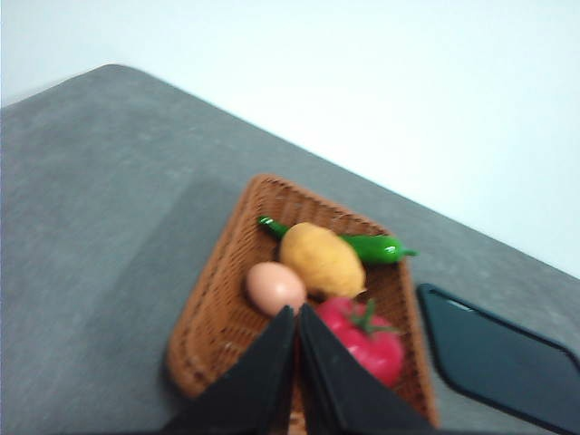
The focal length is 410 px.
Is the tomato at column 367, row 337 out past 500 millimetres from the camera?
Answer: No.
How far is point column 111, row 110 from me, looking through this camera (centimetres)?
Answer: Close to 56.7 centimetres.
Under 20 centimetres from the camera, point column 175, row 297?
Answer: No.
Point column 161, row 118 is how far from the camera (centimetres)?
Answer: The camera is 61.6 centimetres from point column 161, row 118.
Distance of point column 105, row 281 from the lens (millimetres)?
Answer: Maybe 340 millimetres.
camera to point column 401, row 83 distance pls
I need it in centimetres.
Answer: 69.8 centimetres or so.
